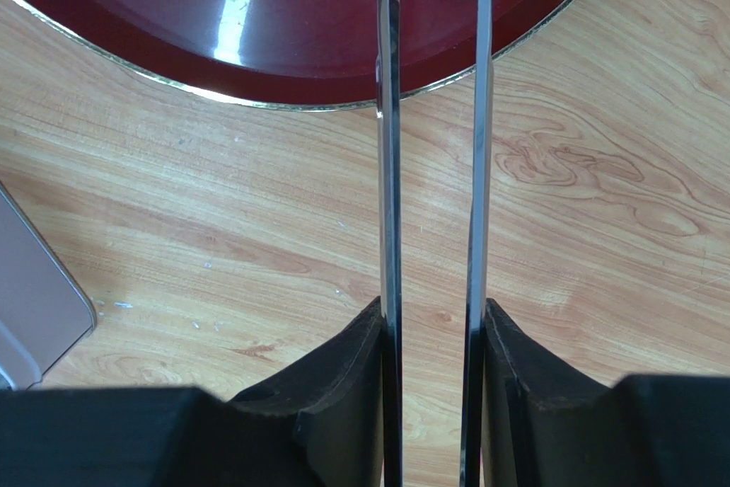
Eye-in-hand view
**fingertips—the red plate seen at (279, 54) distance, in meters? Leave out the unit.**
0.131

